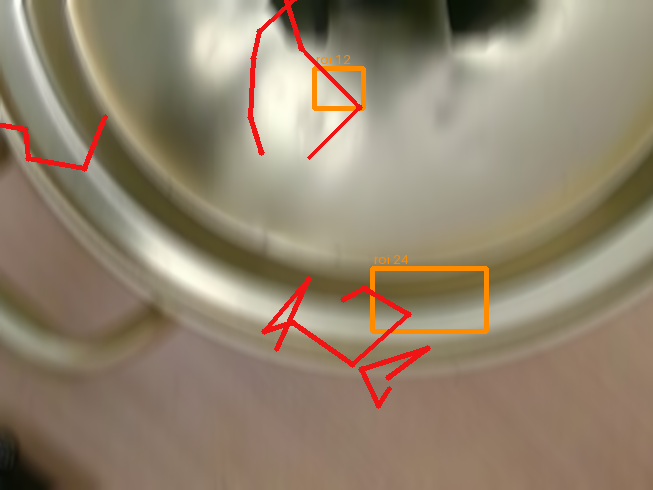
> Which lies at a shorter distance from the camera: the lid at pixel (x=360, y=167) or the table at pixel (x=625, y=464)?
lid
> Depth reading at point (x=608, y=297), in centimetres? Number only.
14.1
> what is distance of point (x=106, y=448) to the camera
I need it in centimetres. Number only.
23.8
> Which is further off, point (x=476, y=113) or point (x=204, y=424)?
point (x=204, y=424)
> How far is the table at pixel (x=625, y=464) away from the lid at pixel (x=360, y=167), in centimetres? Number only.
15.4
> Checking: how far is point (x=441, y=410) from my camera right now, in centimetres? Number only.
22.9
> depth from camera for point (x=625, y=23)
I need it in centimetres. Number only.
14.0
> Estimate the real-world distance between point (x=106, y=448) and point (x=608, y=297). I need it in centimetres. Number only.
17.5
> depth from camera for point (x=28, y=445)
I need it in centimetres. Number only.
23.9
